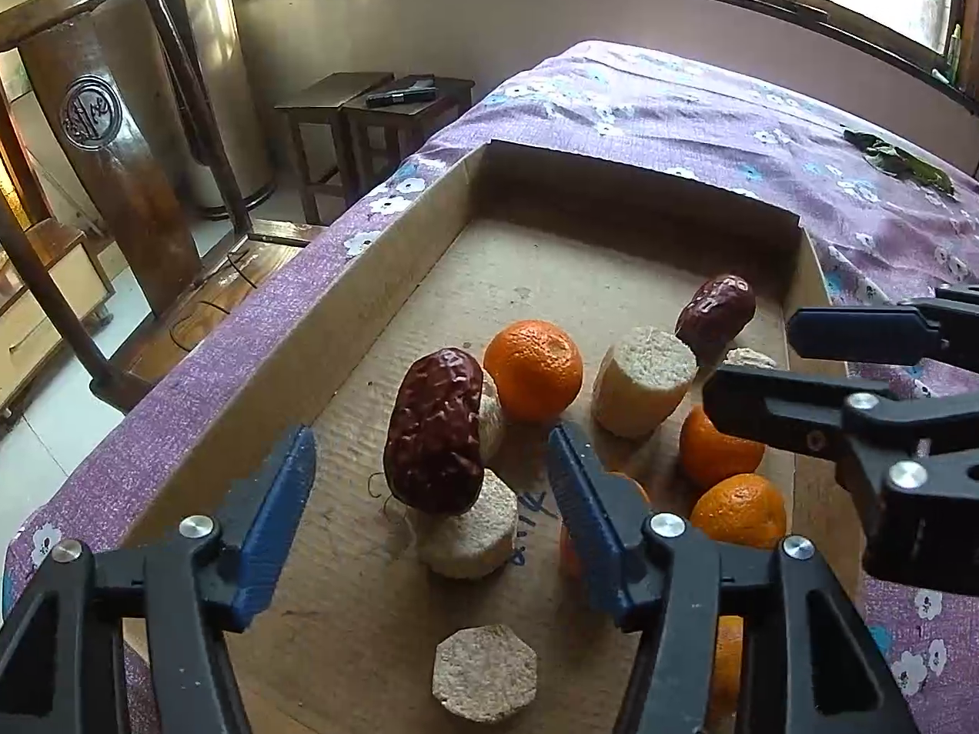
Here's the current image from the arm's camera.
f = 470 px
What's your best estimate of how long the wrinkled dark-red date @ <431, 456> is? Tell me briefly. Around 43 millimeters long.
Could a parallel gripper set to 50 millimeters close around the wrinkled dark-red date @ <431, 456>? Yep
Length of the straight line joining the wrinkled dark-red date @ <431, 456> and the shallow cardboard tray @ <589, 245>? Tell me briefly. About 183 millimeters apart.
